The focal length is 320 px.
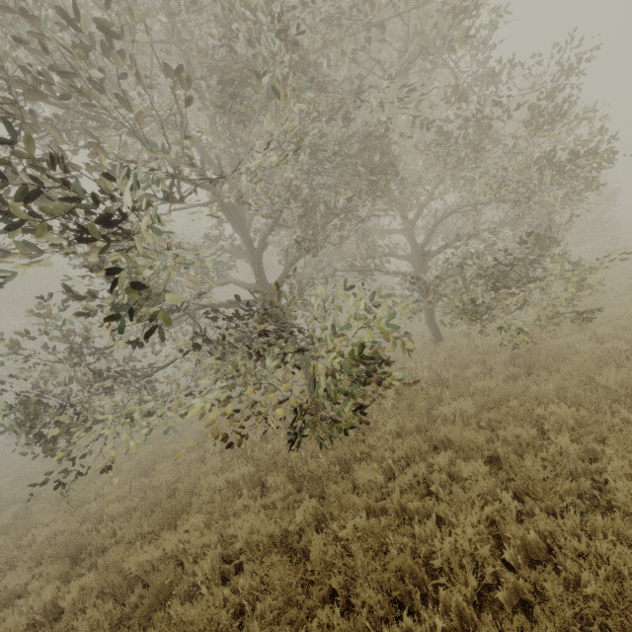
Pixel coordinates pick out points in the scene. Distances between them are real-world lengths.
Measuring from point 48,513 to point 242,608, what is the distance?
9.52 metres

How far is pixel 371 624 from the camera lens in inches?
140

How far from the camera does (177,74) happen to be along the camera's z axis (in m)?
4.57

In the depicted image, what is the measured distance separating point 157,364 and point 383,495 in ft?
21.9

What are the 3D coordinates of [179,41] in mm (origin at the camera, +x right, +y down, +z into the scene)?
(-3004, -6020, 6941)

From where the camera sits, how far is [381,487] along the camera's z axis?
5.72 metres

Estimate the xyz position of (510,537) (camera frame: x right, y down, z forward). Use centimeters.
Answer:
(237, 271, 386)

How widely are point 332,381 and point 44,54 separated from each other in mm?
5147

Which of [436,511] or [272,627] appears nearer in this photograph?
[272,627]

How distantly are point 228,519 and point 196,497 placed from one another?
5.84ft

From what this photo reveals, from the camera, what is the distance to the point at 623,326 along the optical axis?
811cm

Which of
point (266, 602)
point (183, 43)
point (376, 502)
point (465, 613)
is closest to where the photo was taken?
point (465, 613)

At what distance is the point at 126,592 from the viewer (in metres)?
5.45

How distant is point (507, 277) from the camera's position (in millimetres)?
7730

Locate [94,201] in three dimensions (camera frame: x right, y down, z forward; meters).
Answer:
(-2.14, -1.10, 3.05)

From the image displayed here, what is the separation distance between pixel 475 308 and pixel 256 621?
309 inches

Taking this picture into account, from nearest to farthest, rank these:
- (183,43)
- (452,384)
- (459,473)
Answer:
(459,473)
(183,43)
(452,384)

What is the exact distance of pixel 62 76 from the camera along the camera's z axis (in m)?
3.86

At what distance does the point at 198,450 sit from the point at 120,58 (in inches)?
392

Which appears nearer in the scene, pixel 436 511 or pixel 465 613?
pixel 465 613

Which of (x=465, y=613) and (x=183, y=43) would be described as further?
(x=183, y=43)

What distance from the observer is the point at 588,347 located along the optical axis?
748cm

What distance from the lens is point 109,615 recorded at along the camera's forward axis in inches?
193
